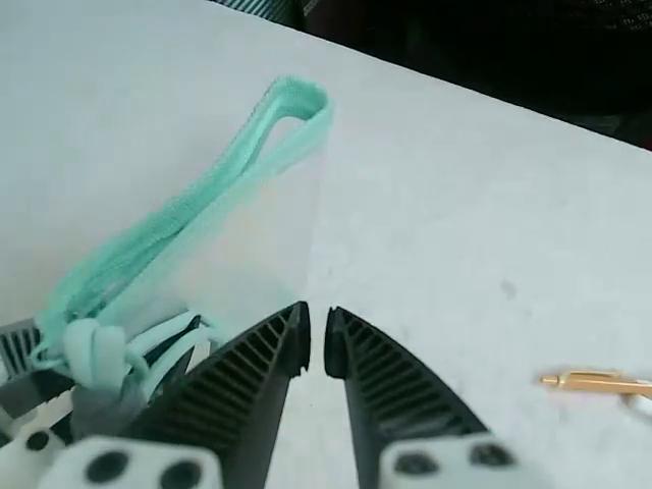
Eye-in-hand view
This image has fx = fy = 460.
> The point at 635,163 is how far from the camera?
About 413 mm
> What's the distance from my viewpoint to the yellow pen seen at 596,383?
About 322 mm
> The point at 500,284 — depth?
About 362 mm
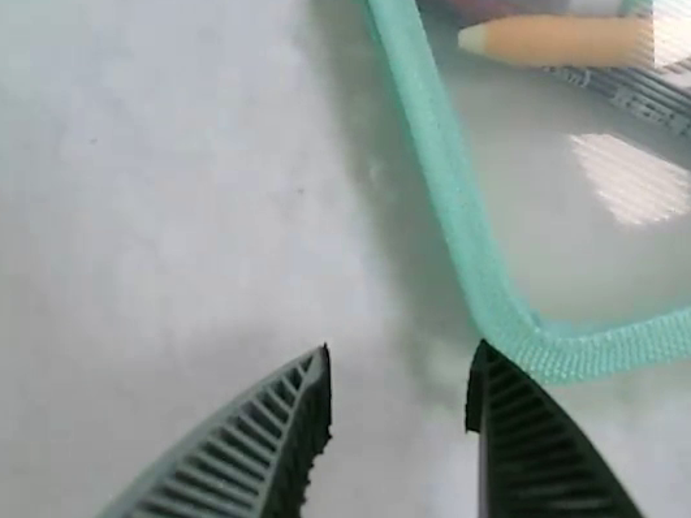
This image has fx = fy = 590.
> The dark pen seen at 676,103 is how far from the camera?
About 148 mm
> What's the distance from my viewpoint to the point at 63,211?
About 162 mm
> The point at 547,370 — depth?
About 122 mm
